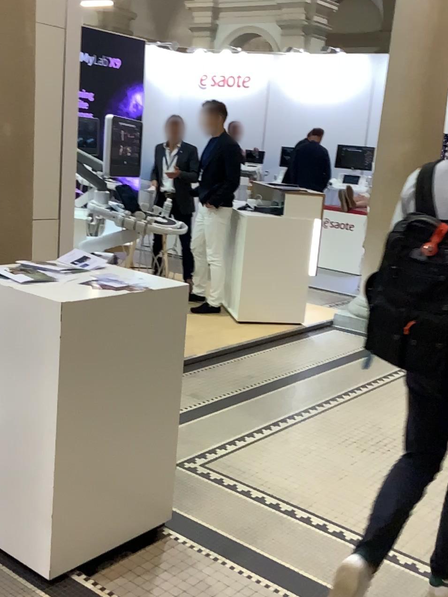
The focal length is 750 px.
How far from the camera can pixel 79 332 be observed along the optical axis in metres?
2.46

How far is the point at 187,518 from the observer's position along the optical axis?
121 inches

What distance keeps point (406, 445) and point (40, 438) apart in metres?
1.22

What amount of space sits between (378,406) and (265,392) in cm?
69

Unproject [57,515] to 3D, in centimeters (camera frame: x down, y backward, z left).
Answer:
(73, -254, 56)

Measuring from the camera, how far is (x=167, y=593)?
2.57 meters

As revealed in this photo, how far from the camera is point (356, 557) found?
2.44 m

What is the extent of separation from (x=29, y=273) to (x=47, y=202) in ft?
4.39

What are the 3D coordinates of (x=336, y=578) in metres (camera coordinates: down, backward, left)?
(0.86, -2.30, -0.35)

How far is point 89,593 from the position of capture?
2.54 metres

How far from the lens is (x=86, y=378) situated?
2520 mm

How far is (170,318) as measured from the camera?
2.80 meters

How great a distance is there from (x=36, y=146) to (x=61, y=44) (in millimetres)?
559

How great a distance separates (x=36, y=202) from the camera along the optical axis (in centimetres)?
398

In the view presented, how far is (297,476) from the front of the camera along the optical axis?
140 inches

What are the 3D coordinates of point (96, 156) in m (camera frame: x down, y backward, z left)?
(-0.87, -4.63, 0.78)
